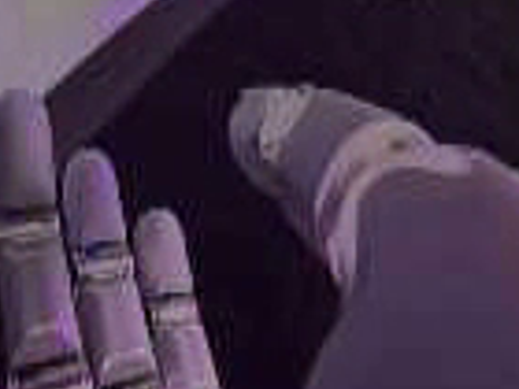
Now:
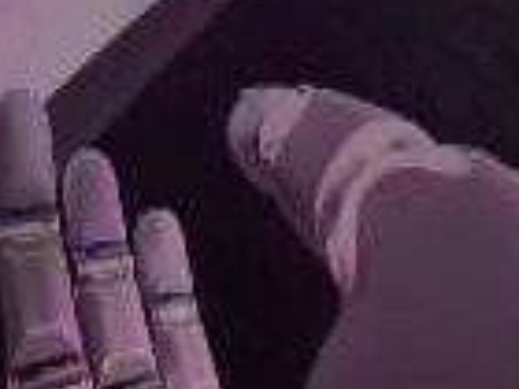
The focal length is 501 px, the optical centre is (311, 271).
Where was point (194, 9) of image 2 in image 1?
[193, 8]
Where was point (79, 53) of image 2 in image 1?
[75, 51]
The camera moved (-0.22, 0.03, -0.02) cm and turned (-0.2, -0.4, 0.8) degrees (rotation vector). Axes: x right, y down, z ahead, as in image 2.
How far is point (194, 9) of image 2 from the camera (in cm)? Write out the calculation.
In image 1: (193, 8)
Lens distortion: too large to triangulate
Depth ≈ 45.3 cm
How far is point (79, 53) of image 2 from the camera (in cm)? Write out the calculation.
In image 1: (75, 51)
Lens distortion: too large to triangulate
Depth ≈ 26.1 cm
